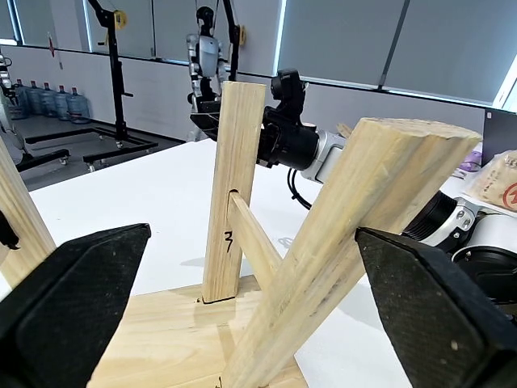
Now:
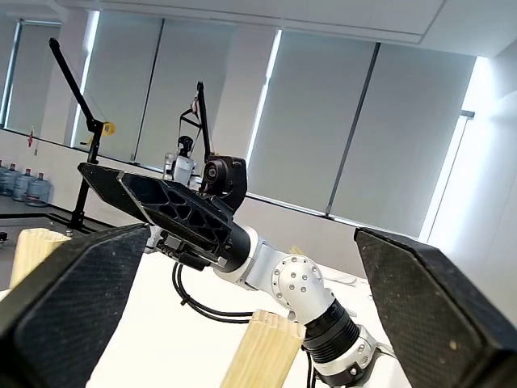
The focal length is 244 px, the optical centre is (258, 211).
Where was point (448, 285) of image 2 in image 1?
on the gripper
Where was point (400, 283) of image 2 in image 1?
on the gripper
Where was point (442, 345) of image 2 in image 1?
on the gripper
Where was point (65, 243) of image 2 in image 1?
on the gripper
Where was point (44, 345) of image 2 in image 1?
on the gripper
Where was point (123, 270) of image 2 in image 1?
on the gripper
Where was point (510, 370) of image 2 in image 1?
on the gripper
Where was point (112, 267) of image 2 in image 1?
on the gripper
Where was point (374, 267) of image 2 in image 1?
on the gripper
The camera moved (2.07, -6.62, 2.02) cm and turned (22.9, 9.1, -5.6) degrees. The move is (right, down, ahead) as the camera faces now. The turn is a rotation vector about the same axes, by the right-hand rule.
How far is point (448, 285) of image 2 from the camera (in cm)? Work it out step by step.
Same point in image 1: it moves with the camera, so can't triangulate
Depth ≈ 5.3 cm
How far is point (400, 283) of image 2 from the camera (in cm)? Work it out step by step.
Same point in image 1: it moves with the camera, so can't triangulate
Depth ≈ 6.7 cm
